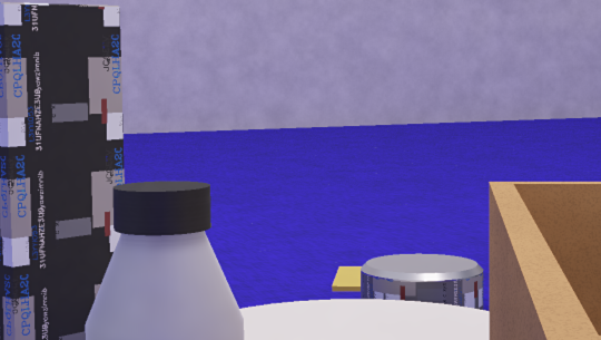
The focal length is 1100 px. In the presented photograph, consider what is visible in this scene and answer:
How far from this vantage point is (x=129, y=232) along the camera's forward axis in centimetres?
32.6

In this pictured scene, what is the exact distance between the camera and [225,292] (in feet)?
1.10

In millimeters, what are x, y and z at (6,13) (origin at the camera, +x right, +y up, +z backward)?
(-151, 80, -558)

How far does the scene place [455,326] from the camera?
0.68m

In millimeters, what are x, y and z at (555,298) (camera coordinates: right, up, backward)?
(59, -29, -259)

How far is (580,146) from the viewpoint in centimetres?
227.2

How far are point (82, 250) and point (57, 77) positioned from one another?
96 mm

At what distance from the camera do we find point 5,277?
57.6 cm

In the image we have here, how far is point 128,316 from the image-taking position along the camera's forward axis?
0.32m

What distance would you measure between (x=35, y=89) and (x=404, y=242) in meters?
0.58

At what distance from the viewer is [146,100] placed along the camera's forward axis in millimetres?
2949

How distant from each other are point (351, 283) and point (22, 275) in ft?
1.14

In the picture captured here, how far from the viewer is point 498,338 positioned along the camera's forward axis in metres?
0.43
